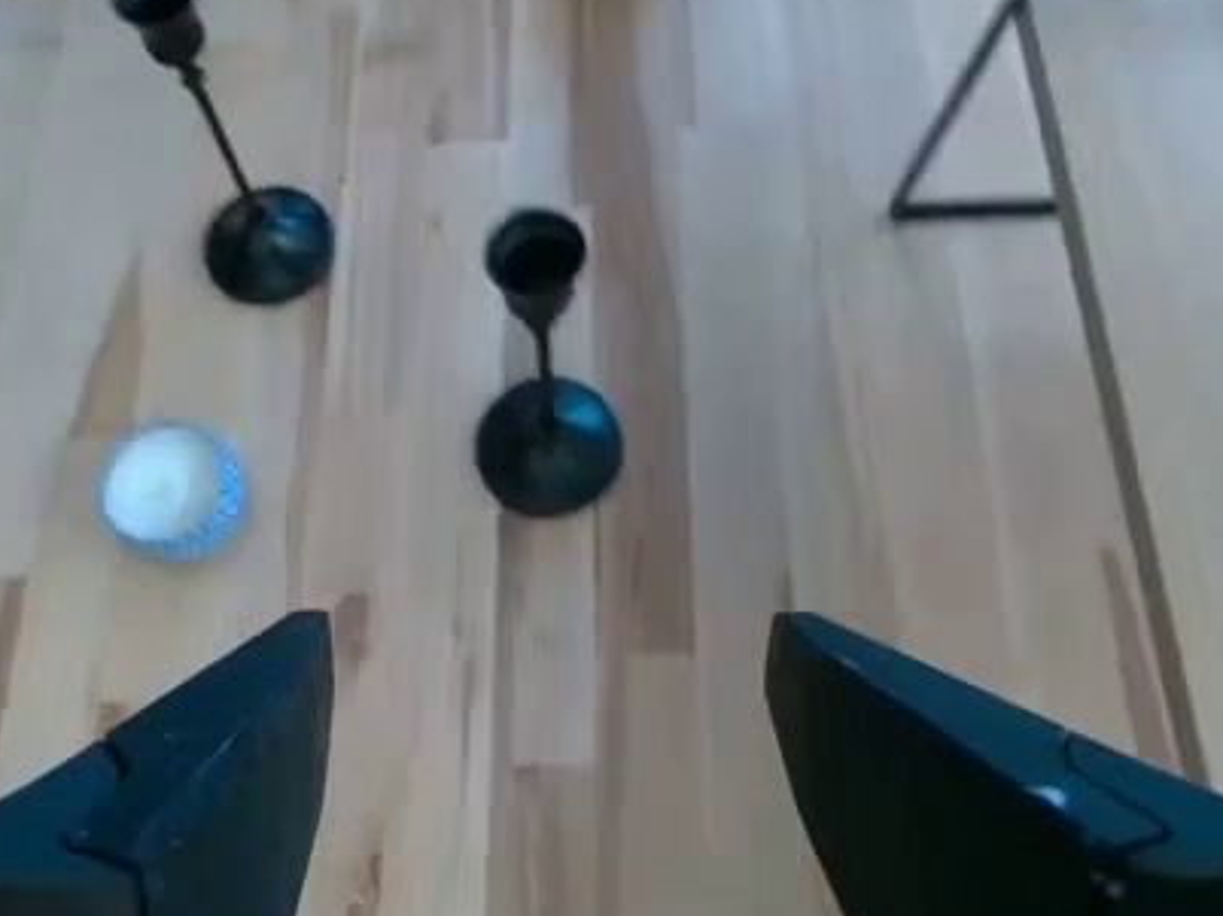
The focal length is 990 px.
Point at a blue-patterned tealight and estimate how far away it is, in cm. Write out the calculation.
Location: (174, 479)
Opposite edges: (101, 491), (244, 491)
Apparent span = 244 - 101 = 143 px
Actual span ≈ 6.4 cm
Distance from the camera = focal length * actual span / apparent span = 990 * 6.4 / 143 = 44.3 cm
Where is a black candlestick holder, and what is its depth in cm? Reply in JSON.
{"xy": [269, 235], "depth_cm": 49.4}
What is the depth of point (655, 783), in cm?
41.6
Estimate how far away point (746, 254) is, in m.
0.497
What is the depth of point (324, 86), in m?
0.550
